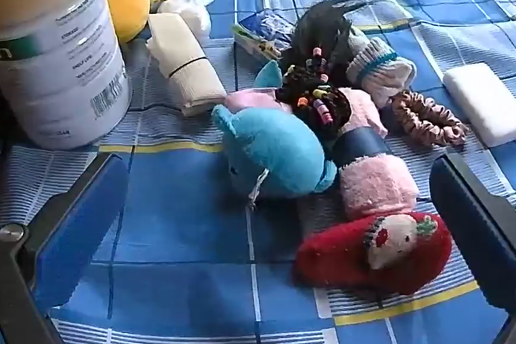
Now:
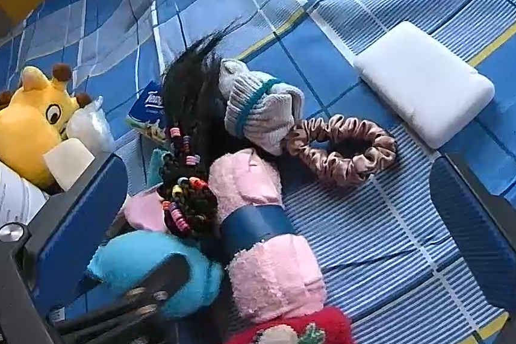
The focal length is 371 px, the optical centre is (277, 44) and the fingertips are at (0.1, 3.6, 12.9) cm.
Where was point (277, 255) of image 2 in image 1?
[396, 166]
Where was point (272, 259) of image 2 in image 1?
[393, 167]
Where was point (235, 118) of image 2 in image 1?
[362, 66]
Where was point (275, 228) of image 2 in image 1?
[388, 150]
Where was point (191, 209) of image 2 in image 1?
[337, 109]
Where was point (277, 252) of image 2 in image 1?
[396, 164]
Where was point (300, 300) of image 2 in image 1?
[411, 203]
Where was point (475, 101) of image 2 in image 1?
out of view
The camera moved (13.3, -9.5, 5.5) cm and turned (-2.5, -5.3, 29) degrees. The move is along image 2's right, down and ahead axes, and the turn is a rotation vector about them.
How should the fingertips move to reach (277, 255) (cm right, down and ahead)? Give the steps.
Same point in image 1: (396, 166)
Lens distortion: too large to triangulate
Estimated depth ≈ 17.7 cm
Right of the camera ≈ 0.0 cm
Down from the camera ≈ 11.4 cm
From the fingertips = (right, down, depth) − fingertips = (0.0, 11.4, 17.7) − (0.1, 3.6, 12.9) = (-0.1, 7.8, 4.8) cm
Between the fingers? no
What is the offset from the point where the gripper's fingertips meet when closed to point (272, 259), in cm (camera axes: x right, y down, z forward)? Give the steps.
Same point in image 1: (393, 167)
Lens distortion: too large to triangulate
Estimated depth ≈ 17.5 cm
Right of the camera ≈ -0.3 cm
Down from the camera ≈ 11.5 cm
From the fingertips = (right, down, depth) − fingertips = (-0.3, 11.5, 17.5) − (0.1, 3.6, 12.9) = (-0.4, 7.9, 4.6) cm
Between the fingers? no
